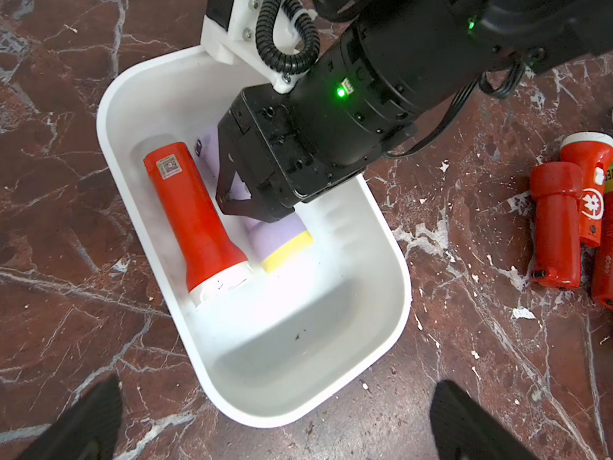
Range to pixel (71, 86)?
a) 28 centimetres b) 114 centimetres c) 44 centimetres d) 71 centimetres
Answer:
a
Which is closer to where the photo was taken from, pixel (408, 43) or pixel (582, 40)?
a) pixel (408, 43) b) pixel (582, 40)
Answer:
b
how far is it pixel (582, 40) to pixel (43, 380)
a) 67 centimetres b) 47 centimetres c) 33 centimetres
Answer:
c
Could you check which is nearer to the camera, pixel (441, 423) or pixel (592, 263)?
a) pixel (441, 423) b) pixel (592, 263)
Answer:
a
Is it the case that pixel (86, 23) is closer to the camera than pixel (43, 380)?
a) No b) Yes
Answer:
a
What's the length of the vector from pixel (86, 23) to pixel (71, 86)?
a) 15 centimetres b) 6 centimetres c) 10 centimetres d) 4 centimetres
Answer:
b
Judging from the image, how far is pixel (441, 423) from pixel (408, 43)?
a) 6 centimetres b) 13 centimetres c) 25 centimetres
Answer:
b
